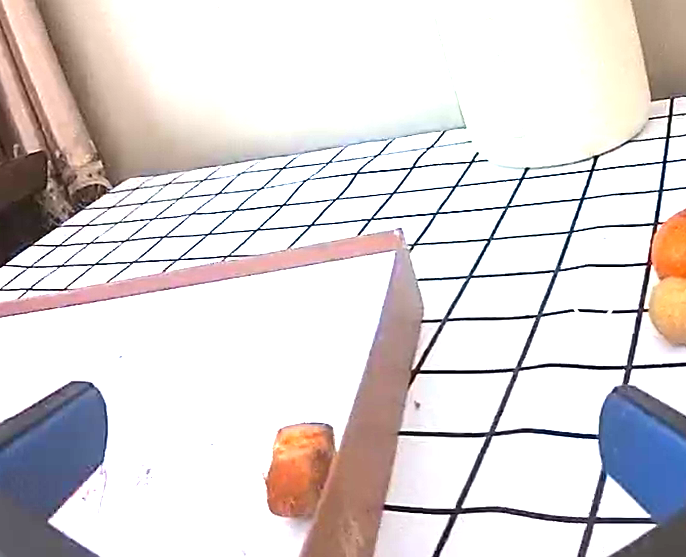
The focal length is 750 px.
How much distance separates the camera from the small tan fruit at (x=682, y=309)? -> It's 27.3 cm away.
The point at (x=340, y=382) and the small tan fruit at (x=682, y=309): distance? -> Roughly 15.0 cm.
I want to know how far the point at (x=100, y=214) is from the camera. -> About 72.8 cm from the camera.
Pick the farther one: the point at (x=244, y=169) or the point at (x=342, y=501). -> Probably the point at (x=244, y=169).
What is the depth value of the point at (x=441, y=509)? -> Depth: 25.5 cm.
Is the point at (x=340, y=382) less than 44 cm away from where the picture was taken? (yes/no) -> Yes.
